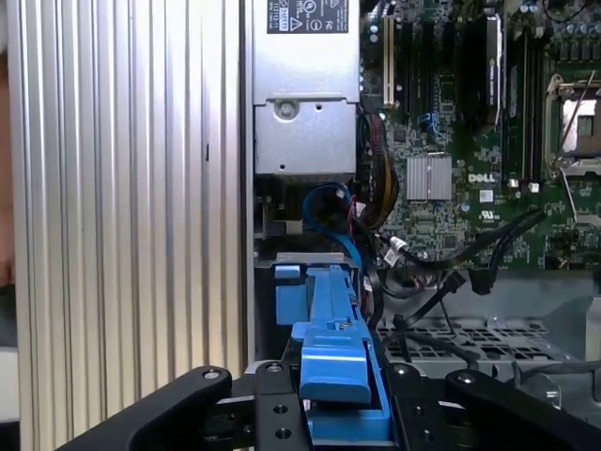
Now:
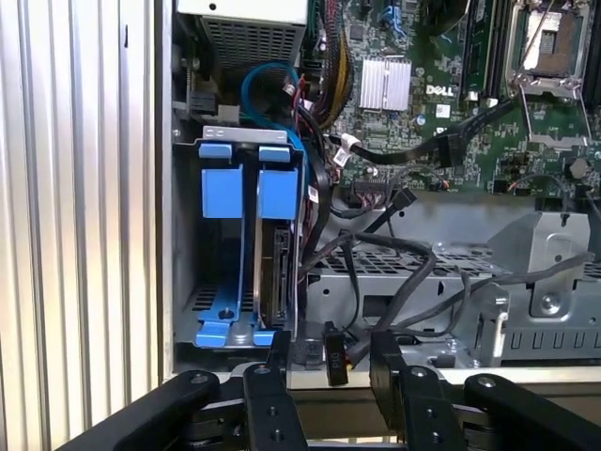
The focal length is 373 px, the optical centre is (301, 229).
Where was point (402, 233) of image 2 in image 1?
[455, 309]
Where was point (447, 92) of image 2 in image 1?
[489, 178]
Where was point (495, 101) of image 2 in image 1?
[536, 185]
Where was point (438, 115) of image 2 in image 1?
[481, 199]
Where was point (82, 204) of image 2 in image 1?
[172, 292]
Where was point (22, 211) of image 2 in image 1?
[126, 299]
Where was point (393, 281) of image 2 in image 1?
[448, 366]
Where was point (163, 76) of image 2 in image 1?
[247, 222]
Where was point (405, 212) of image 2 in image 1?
[457, 291]
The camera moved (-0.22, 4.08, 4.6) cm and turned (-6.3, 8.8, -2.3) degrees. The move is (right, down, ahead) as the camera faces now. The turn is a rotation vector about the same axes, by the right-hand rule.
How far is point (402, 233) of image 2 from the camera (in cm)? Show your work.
In image 1: (455, 309)
Lens distortion: small
Corrected for the turn = (455, 309) rotated by (6.3, -8.8, 2.3) degrees = (387, 269)
Parallax in y = 269 - 233 = 36 px
Pixels from centre = 269 - 229 = 40 px
Depth = (focal length * move down - pixels from centre * move ahead) / parallax = (373 * 4.08 - 40 * 4.6) / 36 = (1521.84 - 184) / 36 = 1337.84 / 36 = 37.2 cm
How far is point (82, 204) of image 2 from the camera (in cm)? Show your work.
In image 1: (172, 292)
Lens distortion: small
Corrected for the turn = (172, 292) rotated by (6.3, -8.8, 2.3) degrees = (104, 247)
Parallax in y = 247 - 204 = 43 px
Pixels from centre = 247 - 229 = 18 px
Depth = (focal length * move down - pixels from centre * move ahead) / parallax = (373 * 4.08 - 18 * 4.6) / 43 = (1521.84 - 82.8) / 43 = 1439.04 / 43 = 33.5 cm
